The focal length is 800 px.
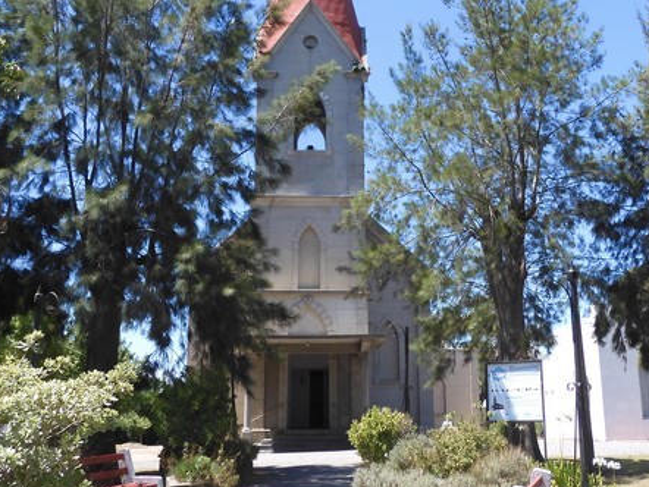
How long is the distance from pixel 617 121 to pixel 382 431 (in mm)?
9367

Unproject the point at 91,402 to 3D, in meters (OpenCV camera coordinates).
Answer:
(-2.13, 1.46, 7.56)

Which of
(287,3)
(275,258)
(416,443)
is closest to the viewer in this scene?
(416,443)

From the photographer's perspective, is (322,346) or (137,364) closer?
(137,364)

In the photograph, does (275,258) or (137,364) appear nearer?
(137,364)

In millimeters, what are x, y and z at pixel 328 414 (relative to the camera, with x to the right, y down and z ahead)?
(153, 6086, 29025)

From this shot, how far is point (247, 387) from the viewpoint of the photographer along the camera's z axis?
19.4 meters

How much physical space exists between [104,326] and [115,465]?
4.30 metres

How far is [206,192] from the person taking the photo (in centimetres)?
1863

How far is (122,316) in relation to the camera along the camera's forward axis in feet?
55.8

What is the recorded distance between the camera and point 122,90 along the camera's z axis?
1846 cm

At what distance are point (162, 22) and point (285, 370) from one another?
1346cm

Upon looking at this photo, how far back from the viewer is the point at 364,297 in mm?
24850

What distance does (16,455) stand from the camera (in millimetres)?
6938

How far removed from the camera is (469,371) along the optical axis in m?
32.3

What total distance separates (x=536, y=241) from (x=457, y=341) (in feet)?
11.4

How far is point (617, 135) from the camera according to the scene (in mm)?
19767

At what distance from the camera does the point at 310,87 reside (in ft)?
68.6

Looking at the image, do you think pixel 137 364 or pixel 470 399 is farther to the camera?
pixel 470 399

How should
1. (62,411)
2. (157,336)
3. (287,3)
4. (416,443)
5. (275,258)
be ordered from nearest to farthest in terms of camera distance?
(62,411) < (416,443) < (157,336) < (287,3) < (275,258)

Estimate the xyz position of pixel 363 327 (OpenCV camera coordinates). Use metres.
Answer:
(1.30, 2.77, 26.64)

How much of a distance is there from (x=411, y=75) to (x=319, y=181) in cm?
955

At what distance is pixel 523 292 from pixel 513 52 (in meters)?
5.42
